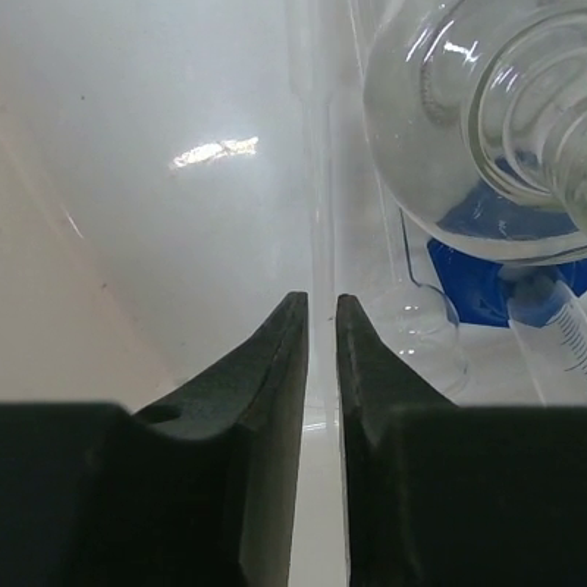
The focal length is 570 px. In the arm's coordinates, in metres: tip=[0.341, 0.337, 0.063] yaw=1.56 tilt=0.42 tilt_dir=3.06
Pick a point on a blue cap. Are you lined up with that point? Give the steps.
Blue cap: at (467, 283)
Where the gripper would land: (322, 233)
Error right in the image ≈ 0.047 m
Error up in the image ≈ -0.012 m
Image right, in the arm's axes = (cos(yaw), sin(yaw)) = (cos(1.56), sin(1.56)) = (0.011, 1.000)
Image up, in the arm's axes = (-sin(yaw), cos(yaw)) = (-1.000, 0.011)
Move = error right * image right + error up * image up = 0.047 * (0.011, 1.000) + (-0.012) * (-1.000, 0.011) = (0.013, 0.047) m
Goal = tip + move = (0.341, 0.337) + (0.013, 0.047) = (0.354, 0.384) m
Distance to move = sqrt(0.013^2 + 0.047^2) = 0.049 m
Lined up (within 0.02 m)? 0.049 >= 0.02, so no
